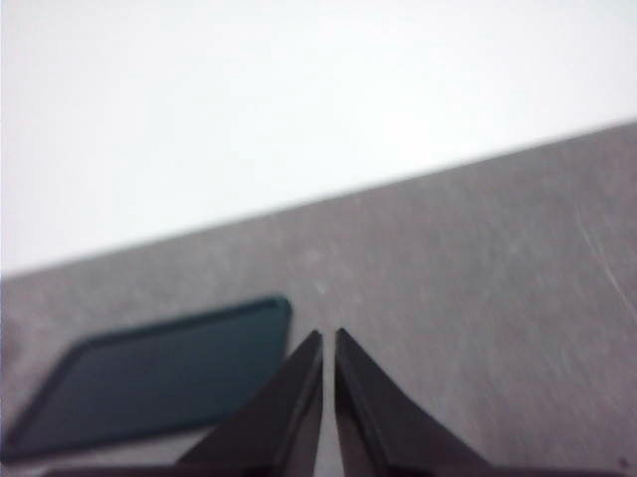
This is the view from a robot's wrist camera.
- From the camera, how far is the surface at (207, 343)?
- 466 mm.
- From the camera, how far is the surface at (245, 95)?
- 673 mm.
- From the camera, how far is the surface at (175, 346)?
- 477 mm.
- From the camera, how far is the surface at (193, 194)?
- 746 mm.
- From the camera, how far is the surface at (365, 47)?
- 642 mm.
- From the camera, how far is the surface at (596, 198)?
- 526 mm.
